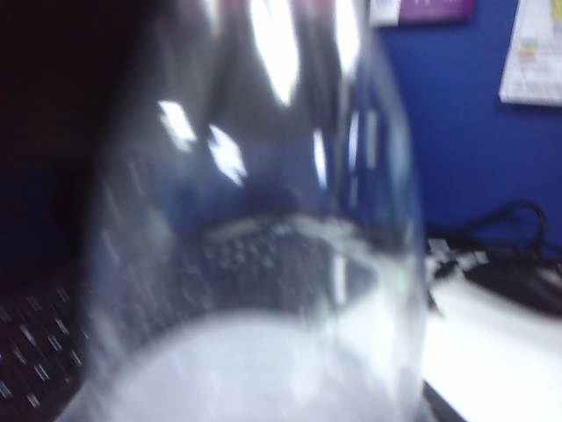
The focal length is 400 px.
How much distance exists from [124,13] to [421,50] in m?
0.487

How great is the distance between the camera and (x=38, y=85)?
0.245m

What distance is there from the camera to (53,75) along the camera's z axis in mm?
249

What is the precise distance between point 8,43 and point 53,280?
17.3cm

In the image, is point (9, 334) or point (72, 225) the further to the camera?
point (72, 225)

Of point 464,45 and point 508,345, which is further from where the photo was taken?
point 464,45

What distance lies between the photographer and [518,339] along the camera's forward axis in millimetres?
339

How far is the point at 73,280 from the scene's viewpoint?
0.316 meters

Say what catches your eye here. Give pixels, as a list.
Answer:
- bottle (255, 245)

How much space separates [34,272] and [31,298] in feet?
0.284

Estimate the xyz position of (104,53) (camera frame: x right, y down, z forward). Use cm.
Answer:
(-12.3, -10.6, 26.8)

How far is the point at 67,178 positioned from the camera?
0.330m

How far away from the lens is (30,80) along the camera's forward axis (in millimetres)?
241

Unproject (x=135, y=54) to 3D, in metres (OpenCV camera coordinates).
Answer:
(-0.108, -0.111, 0.284)

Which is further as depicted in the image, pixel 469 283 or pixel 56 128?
pixel 469 283

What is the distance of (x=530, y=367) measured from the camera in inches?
12.02

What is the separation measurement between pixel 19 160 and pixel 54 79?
0.055 metres

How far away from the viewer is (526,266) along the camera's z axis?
400mm
